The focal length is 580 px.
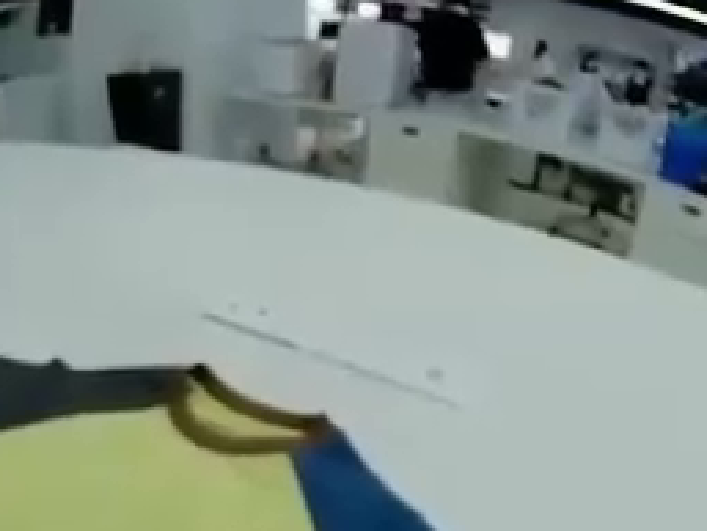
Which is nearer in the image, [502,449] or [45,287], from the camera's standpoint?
[502,449]

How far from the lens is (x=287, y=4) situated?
3245 mm

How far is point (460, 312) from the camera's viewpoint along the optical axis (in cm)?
68.4

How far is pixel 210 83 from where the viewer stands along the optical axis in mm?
2929

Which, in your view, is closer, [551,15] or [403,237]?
[403,237]

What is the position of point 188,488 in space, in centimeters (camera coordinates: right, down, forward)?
(-11.6, 14.9, 36.9)

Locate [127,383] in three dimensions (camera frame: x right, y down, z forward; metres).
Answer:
(-0.199, 0.096, 0.479)

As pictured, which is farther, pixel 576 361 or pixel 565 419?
pixel 576 361

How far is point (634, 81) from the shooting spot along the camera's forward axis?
18.135ft

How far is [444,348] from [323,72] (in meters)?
2.42

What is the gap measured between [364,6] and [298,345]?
19.714 ft

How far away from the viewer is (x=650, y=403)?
21.27 inches

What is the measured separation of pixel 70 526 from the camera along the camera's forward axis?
32.0 cm

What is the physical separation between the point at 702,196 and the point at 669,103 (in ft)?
14.06

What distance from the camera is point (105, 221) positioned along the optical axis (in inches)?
35.65

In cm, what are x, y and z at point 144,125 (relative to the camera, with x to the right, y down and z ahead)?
(-99.8, -72.9, 268.8)

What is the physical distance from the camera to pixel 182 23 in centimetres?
276.1

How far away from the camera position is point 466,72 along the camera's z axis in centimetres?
428.6

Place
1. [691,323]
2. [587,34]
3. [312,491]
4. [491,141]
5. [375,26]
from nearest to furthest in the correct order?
[312,491], [691,323], [375,26], [491,141], [587,34]

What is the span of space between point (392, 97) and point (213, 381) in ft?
7.43

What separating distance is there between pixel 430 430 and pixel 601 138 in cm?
211.8

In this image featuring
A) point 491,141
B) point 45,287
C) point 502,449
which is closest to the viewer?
point 502,449

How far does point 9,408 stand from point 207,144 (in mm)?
2746
